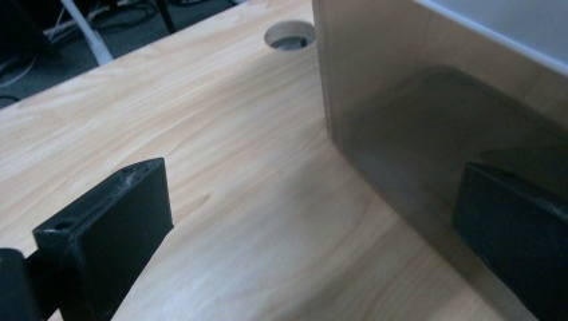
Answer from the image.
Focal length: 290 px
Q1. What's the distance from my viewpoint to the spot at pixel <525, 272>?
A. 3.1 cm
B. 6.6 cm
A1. B

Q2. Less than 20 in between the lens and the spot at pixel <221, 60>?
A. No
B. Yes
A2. B

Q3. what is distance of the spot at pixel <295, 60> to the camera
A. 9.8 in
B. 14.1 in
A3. A

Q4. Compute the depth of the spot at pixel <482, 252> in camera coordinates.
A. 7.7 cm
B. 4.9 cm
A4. A

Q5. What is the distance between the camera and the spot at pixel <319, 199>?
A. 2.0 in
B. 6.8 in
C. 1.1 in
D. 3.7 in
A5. B

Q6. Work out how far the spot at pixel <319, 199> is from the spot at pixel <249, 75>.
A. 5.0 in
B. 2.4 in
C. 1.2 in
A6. A

